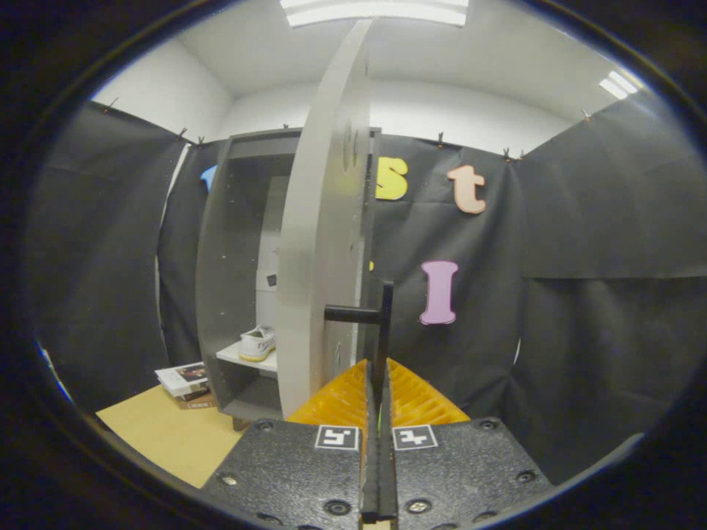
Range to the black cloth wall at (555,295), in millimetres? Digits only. 666
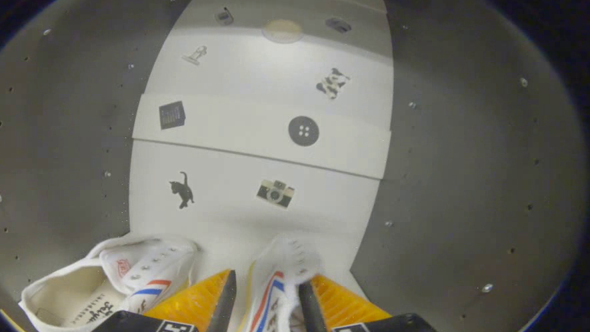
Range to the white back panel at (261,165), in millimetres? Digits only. 260
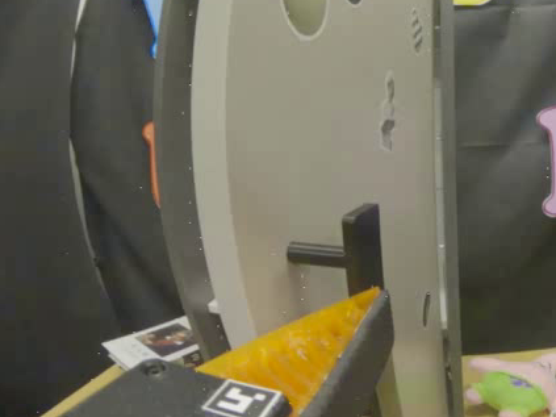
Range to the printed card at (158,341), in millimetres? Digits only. 913
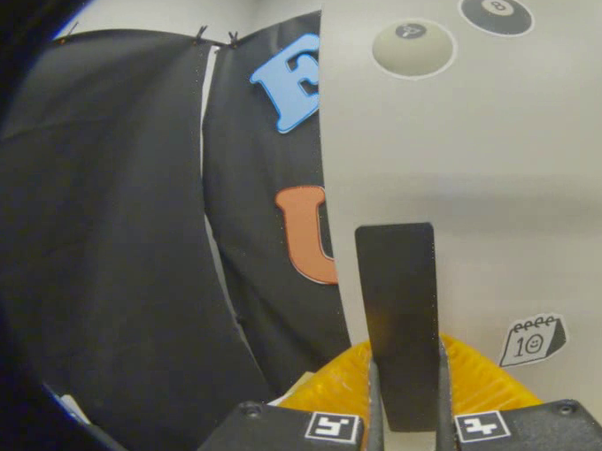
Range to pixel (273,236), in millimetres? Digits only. 862
